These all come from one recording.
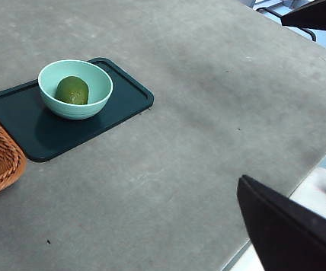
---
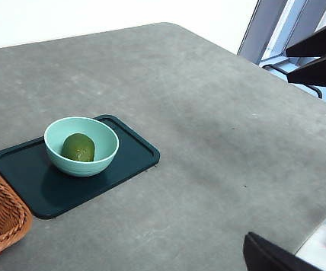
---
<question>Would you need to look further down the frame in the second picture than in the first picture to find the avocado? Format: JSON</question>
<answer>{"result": "yes"}</answer>
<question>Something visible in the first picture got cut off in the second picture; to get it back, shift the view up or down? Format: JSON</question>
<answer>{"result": "down"}</answer>
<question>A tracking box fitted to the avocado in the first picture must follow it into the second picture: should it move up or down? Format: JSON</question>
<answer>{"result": "down"}</answer>
